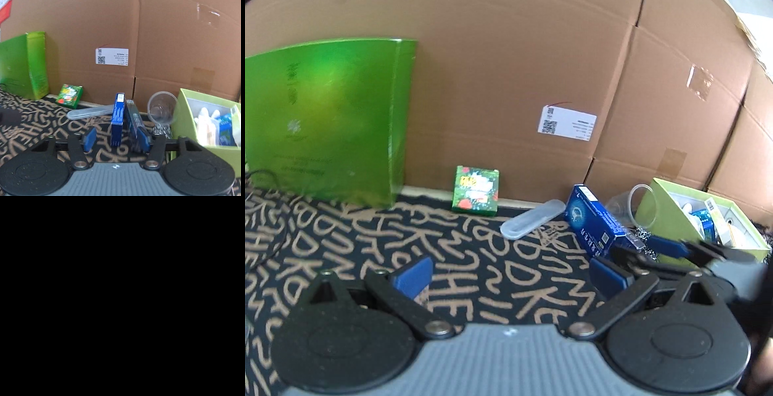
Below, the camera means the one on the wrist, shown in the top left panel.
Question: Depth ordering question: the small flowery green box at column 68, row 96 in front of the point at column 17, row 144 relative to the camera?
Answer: no

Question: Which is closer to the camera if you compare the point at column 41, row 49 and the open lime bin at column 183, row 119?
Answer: the open lime bin at column 183, row 119

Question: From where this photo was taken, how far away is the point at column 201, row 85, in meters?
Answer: about 0.264 meters

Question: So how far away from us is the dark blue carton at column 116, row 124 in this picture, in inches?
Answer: about 7.4 inches

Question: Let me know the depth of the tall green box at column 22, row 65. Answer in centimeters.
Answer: about 26.1 centimeters

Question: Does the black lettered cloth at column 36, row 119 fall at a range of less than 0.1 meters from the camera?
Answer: no

